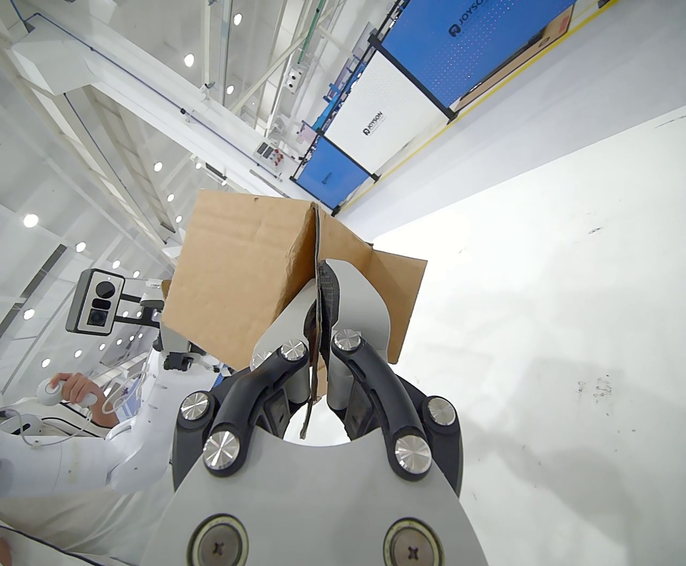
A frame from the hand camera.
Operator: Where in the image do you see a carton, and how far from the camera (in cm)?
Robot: (240, 267), 13 cm
